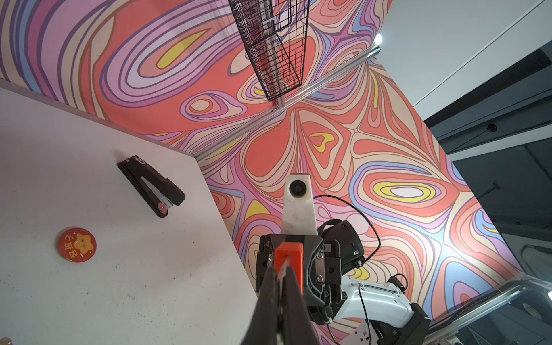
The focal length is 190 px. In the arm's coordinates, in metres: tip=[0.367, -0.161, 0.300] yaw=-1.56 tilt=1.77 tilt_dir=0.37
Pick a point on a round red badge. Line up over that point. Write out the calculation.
Round red badge: pixel (77, 241)
Spot straight below the gripper: below the image
Gap right in the image: about -0.095 m
Gap up in the image: about 0.191 m
Image right, in the arm's axes = (cos(yaw), sin(yaw)) = (cos(-1.56), sin(-1.56)) = (0.011, -1.000)
Image up, in the arm's axes = (-sin(yaw), cos(yaw)) = (1.000, 0.011)
Move = gap right * image right + gap up * image up = -0.095 * (0.011, -1.000) + 0.191 * (1.000, 0.011) = (0.190, 0.097) m
Goal = tip + move = (0.367, -0.161) + (0.190, 0.097) = (0.557, -0.064) m
Distance to move = sqrt(0.190^2 + 0.097^2) = 0.213 m
Lined up before the move (within 0.02 m)? 0.213 >= 0.02, so no
